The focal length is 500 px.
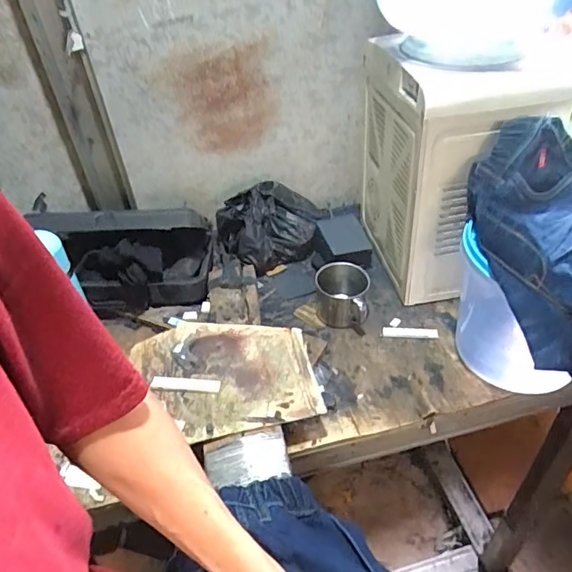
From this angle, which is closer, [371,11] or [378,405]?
[378,405]

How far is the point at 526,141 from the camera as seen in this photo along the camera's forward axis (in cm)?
60.3

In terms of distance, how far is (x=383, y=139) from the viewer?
0.76m

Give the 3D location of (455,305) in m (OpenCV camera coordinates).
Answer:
(0.279, 0.032, 0.817)

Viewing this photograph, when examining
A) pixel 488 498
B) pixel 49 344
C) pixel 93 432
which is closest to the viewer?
pixel 49 344

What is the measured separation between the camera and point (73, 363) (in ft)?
1.17

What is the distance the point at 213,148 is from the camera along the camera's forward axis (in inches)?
38.90

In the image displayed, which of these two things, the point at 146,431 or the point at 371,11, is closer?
the point at 146,431

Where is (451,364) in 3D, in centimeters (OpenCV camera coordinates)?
(24.3, 11.6, 72.8)

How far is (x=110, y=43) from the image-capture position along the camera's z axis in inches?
33.11

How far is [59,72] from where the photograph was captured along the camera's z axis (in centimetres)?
85.0

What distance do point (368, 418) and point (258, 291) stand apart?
306 mm

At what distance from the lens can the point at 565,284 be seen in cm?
52.1

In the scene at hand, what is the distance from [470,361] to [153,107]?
70.4cm

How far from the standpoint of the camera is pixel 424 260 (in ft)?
2.62

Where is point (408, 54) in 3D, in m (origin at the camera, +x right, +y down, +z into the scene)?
(0.166, -0.314, 0.671)

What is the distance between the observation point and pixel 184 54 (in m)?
0.86

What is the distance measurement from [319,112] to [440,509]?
3.604 feet

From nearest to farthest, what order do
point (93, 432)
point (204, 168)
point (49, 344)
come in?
point (49, 344), point (93, 432), point (204, 168)

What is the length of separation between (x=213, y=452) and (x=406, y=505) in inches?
39.65

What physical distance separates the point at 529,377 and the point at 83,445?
58.9 centimetres

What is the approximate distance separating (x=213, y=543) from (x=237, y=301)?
1.441ft
